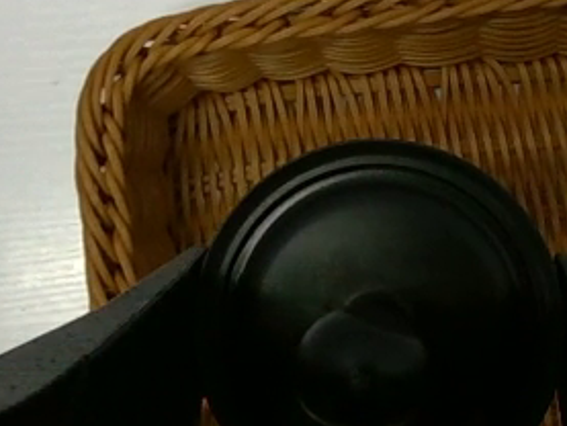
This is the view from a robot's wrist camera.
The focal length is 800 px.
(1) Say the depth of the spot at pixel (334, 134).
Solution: 310 millimeters, roughly.
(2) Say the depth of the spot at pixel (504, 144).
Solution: 301 millimeters, roughly.
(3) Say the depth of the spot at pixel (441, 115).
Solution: 305 millimeters, roughly.
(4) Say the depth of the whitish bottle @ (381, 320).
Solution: 111 millimeters, roughly.
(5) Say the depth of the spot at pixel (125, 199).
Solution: 269 millimeters, roughly.
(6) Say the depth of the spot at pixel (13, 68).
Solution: 335 millimeters, roughly.
